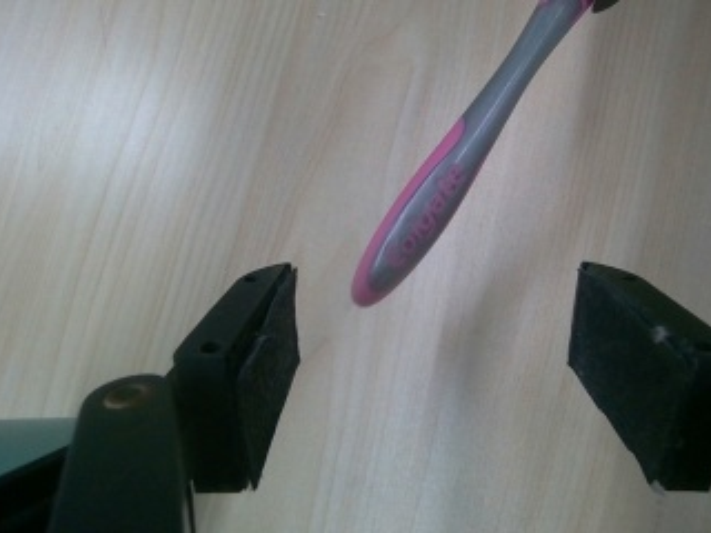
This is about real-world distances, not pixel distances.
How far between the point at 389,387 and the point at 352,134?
0.334ft

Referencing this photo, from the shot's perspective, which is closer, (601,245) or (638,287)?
(638,287)

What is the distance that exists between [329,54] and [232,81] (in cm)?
4.9

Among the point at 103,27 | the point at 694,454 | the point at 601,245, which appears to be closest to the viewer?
the point at 694,454

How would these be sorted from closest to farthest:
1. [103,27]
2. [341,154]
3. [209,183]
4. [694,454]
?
[694,454]
[341,154]
[209,183]
[103,27]

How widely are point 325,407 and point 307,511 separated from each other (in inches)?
1.51

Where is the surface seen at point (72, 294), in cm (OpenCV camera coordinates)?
(-13.4, 1.3, 23.8)

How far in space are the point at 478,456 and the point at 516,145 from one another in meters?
0.111

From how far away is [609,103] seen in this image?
0.162m

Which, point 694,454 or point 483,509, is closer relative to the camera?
point 694,454

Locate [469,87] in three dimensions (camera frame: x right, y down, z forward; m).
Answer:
(0.044, -0.069, 0.183)

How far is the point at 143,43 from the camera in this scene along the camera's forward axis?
0.823 feet

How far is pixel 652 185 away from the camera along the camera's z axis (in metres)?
0.153

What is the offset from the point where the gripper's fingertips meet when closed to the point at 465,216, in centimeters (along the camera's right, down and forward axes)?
(2.3, -2.6, 6.2)

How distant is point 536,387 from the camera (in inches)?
6.17

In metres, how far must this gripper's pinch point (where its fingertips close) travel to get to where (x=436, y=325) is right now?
0.063

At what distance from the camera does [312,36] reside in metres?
0.214

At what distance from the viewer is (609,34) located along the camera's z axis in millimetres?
166

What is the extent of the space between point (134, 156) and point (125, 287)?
0.209 feet

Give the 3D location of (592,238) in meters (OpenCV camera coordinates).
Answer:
(0.080, -0.009, 0.157)

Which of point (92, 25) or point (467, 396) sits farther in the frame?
point (92, 25)

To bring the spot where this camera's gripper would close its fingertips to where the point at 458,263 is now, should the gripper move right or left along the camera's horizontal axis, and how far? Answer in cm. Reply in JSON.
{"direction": "right", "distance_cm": 2.0}

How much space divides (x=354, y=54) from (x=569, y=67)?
8.7cm

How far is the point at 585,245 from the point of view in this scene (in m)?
0.158

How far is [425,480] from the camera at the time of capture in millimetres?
166

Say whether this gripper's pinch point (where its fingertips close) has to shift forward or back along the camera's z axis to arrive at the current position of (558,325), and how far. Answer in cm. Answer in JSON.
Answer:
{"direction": "forward", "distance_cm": 4.4}

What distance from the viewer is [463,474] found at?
0.530 feet
